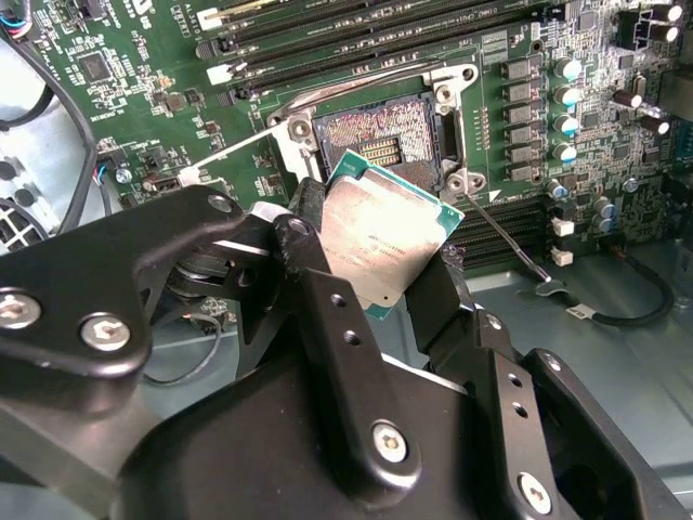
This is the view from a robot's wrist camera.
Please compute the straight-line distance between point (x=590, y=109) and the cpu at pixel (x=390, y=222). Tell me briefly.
Looks like 14.1 centimeters.
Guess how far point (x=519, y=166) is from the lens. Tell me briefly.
Somewhere near 22.1 centimeters.
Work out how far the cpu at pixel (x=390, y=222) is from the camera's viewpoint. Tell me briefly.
The camera is 14.0 centimeters from the cpu at pixel (x=390, y=222).
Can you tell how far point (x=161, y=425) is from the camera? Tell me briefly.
It's about 6.1 centimeters away.
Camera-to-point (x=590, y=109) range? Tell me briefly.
Roughly 20.9 centimeters.
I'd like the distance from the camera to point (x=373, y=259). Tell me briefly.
I'd estimate 14.6 centimeters.
